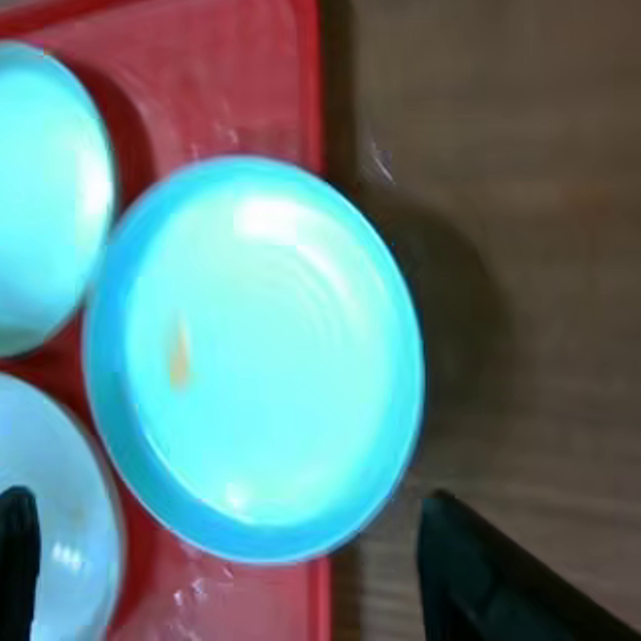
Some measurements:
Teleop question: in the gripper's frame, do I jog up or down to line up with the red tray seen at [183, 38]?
Up.
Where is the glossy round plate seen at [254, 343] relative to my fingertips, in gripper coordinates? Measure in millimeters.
12 millimeters right, 87 millimeters down, 203 millimeters forward.
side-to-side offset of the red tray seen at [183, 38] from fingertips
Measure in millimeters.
26 millimeters left.
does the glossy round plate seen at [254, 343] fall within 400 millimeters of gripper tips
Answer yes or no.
Yes.
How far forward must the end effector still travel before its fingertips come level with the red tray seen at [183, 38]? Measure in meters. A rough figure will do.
0.29 meters.
